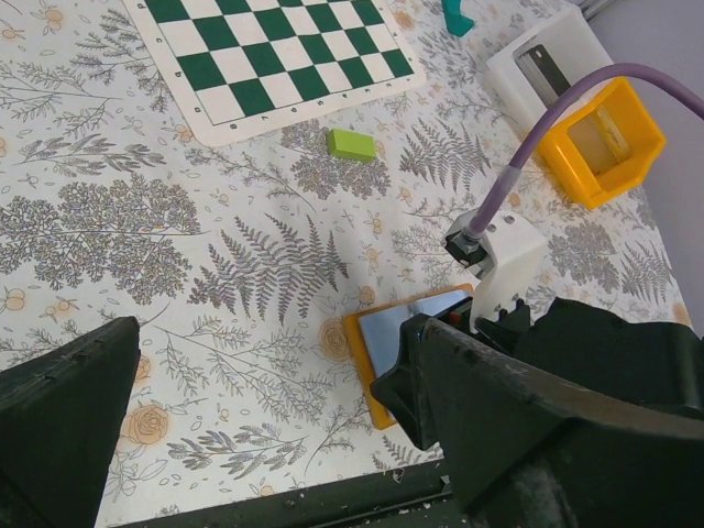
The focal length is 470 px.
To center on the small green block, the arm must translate right.
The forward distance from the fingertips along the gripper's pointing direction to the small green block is 0.322 meters.
